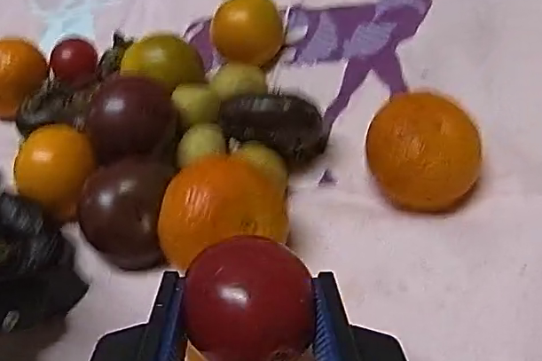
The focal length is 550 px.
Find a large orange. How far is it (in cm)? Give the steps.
Location: (214, 201)
Edges: (157, 224), (279, 189)
Size in the image = sqrt((279 - 157)**2 + (224 - 189)**2) = 127 px
True size ~ 4.1 cm
Depth = focal length * true size / size in the image = 550 * 4.1 / 127 = 17.8 cm
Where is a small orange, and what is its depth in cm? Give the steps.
Location: (421, 141)
Edges: (424, 91), (424, 211)
Size in the image = 211 - 91 = 120 px
True size ~ 4.3 cm
Depth = focal length * true size / size in the image = 550 * 4.3 / 120 = 19.7 cm
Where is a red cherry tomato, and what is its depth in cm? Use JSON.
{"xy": [248, 301], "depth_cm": 11.0}
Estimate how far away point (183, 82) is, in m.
0.254
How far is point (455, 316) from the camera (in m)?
0.161
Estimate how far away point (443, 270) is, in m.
0.174
